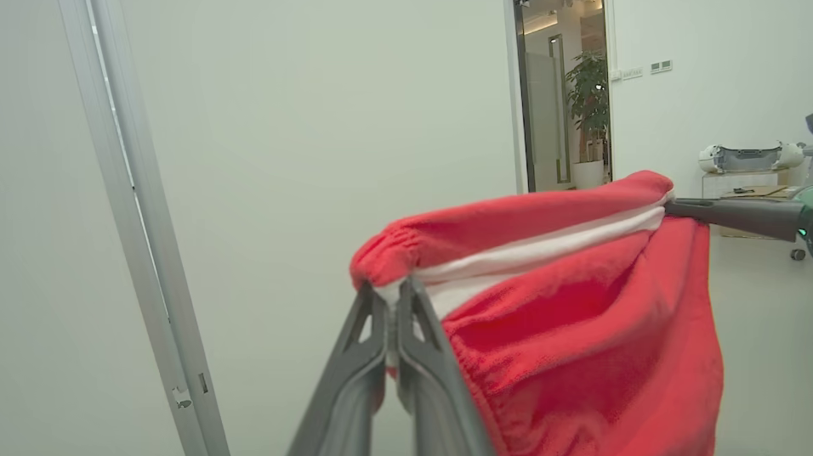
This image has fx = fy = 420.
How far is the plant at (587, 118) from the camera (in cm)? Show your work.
Physical size ≈ 107.0 cm
Opposite edges: (584, 52), (590, 160)
Size in pixels = √((590 − 584)² + (160 − 52)²) = 108 px
Depth = focal length × physical size / size in pixels = 420 × 107.0 / 108 = 416.1 cm
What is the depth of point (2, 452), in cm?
50.0
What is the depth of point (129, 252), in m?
0.591
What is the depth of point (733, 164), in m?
3.125
